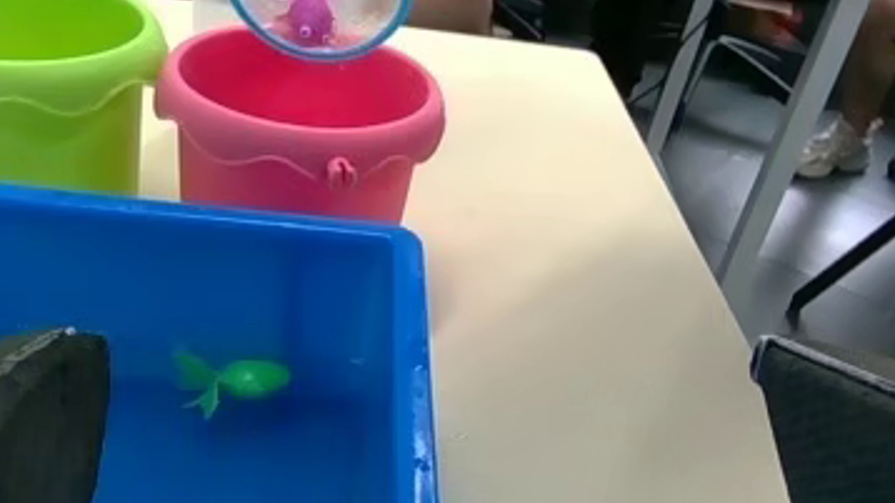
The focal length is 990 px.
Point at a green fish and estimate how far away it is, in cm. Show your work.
Pixel: (243, 379)
Edge pixels: (180, 382), (274, 393)
Apparent size = sqrt((274 - 180)^2 + (393 - 382)^2) = 95 px
Physical size ≈ 3.4 cm
Depth = focal length * physical size / apparent size = 990 * 3.4 / 95 = 35.4 cm
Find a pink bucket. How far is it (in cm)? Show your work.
Pixel: (283, 133)
Edge pixels: (156, 107), (439, 140)
Apparent size = sqrt((439 - 156)^2 + (140 - 107)^2) = 285 px
Physical size ≈ 11.5 cm
Depth = focal length * physical size / apparent size = 990 * 11.5 / 285 = 39.9 cm
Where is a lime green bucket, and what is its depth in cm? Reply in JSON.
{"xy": [16, 71], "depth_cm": 37.8}
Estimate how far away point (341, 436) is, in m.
0.34
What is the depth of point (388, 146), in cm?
38.0
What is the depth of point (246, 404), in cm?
35.0
